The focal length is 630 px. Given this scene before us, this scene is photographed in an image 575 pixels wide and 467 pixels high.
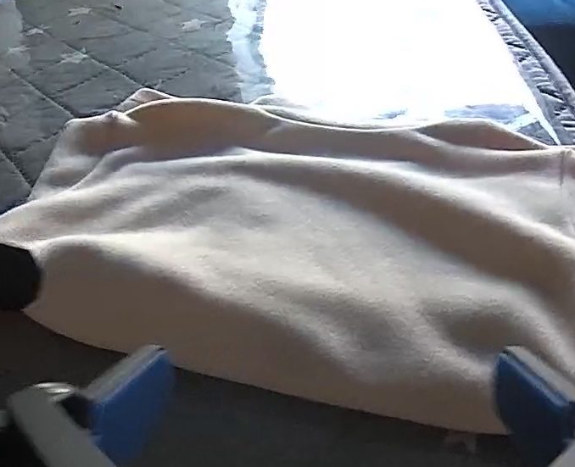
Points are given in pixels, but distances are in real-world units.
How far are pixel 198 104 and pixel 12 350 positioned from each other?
0.148 meters

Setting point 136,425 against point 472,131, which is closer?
point 136,425

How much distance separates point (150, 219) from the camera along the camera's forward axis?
0.249 m

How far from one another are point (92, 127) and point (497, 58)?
0.264 m

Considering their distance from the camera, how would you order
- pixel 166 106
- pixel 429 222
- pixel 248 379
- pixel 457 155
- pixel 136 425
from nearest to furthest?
pixel 136 425 < pixel 248 379 < pixel 429 222 < pixel 457 155 < pixel 166 106

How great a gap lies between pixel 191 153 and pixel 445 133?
0.387 ft

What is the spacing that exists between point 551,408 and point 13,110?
39.8 centimetres

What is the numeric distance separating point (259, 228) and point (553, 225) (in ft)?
0.361

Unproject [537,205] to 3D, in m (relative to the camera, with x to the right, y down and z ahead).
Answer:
(0.095, -0.010, 0.226)

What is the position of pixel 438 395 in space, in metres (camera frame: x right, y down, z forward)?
(0.045, 0.050, 0.183)

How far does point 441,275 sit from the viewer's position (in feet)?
0.697

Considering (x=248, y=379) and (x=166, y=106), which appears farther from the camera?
(x=166, y=106)

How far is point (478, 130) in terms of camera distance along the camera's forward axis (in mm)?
271

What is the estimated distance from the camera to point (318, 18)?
472 millimetres

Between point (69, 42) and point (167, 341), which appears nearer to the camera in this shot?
point (167, 341)

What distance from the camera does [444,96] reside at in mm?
357

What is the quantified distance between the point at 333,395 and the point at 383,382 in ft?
0.055

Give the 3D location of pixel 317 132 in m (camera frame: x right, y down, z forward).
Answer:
(0.014, -0.047, 0.288)

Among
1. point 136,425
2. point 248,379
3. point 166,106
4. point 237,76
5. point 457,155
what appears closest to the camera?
point 136,425

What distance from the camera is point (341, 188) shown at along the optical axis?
25.5 centimetres

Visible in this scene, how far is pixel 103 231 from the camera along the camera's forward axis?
24.0 cm

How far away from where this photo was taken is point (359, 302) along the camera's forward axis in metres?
0.205

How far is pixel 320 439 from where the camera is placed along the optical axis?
0.193 metres
